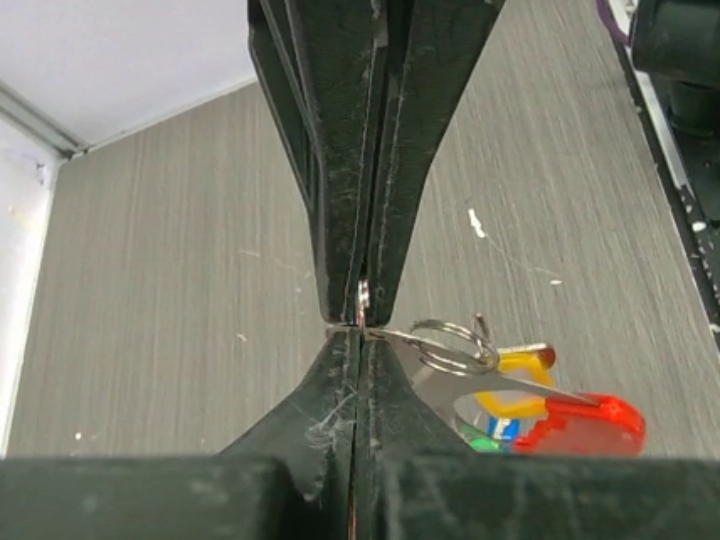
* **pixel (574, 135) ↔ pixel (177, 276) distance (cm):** 42.2
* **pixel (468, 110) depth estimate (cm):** 62.5
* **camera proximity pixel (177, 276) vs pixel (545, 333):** pixel (545, 333)
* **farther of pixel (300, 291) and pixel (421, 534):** pixel (300, 291)
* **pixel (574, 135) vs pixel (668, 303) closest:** pixel (668, 303)
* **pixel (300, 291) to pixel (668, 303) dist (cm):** 31.7
